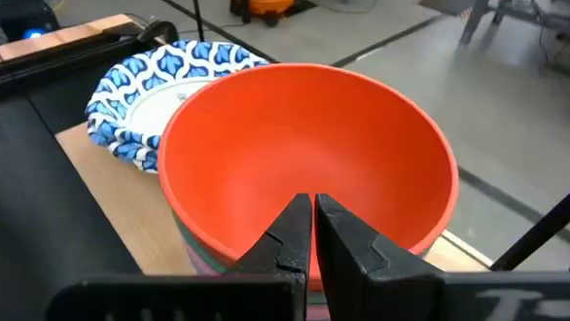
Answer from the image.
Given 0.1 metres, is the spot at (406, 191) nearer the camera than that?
no
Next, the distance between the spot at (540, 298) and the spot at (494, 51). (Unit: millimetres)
Best guess: 3000 millimetres.
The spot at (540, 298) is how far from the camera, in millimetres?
The spot at (540, 298) sits about 36 millimetres away.
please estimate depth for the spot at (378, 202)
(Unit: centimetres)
I'd estimate 20.2 centimetres.
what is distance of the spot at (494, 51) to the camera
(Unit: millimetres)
2421 millimetres from the camera.
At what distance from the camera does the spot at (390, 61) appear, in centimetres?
Approximately 233.1 centimetres.
